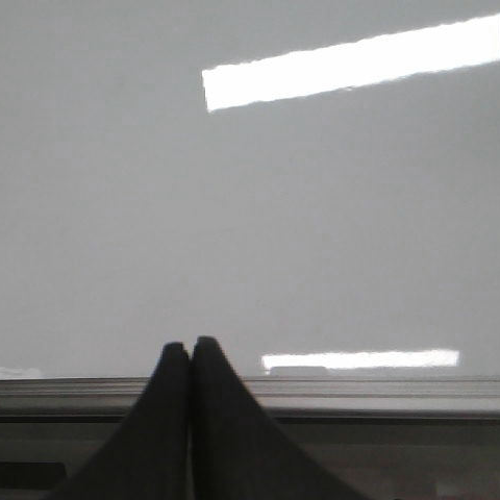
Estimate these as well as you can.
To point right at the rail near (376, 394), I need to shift 10 centimeters to the right and 10 centimeters down.
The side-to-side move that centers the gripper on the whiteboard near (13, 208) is 12 centimeters to the left.
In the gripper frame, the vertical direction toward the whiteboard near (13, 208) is down.
